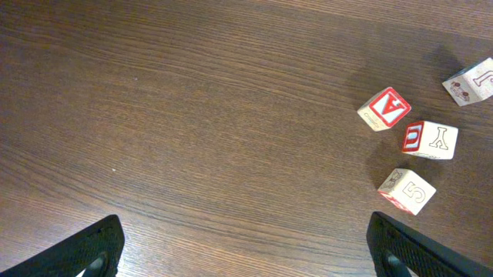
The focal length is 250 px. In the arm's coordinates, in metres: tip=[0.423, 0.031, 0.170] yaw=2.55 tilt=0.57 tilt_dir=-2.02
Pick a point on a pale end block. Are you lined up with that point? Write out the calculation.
Pale end block: pixel (467, 85)
Going straight down, the gripper lands at: (260, 187)
Gap right in the picture ≈ 0.198 m
Gap up in the picture ≈ 0.102 m
Picture right, in the arm's axes = (cos(yaw), sin(yaw)) = (cos(2.55), sin(2.55)) = (-0.830, 0.558)
Picture up, in the arm's axes = (-sin(yaw), cos(yaw)) = (-0.558, -0.830)
Move = gap right * picture right + gap up * picture up = 0.198 * (-0.830, 0.558) + 0.102 * (-0.558, -0.830) = (-0.221, 0.026) m
Goal = tip + move = (0.423, 0.031) + (-0.221, 0.026) = (0.202, 0.057) m
Length of the move = sqrt((-0.221)^2 + 0.026^2) = 0.223 m
Lined up (within 0.02 m)? 0.223 >= 0.02, so no
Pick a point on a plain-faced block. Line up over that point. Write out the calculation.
Plain-faced block: pixel (404, 188)
Going straight down, the gripper lands at: (260, 187)
Gap right in the picture ≈ 0.135 m
Gap up in the picture ≈ 0.004 m
Picture right, in the arm's axes = (cos(yaw), sin(yaw)) = (cos(2.55), sin(2.55)) = (-0.830, 0.558)
Picture up, in the arm's axes = (-sin(yaw), cos(yaw)) = (-0.558, -0.830)
Move = gap right * picture right + gap up * picture up = 0.135 * (-0.830, 0.558) + 0.004 * (-0.558, -0.830) = (-0.114, 0.072) m
Goal = tip + move = (0.423, 0.031) + (-0.114, 0.072) = (0.309, 0.103) m
Length of the move = sqrt((-0.114)^2 + 0.072^2) = 0.135 m
Lined up already (within 0.02 m)? 0.135 >= 0.02, so no
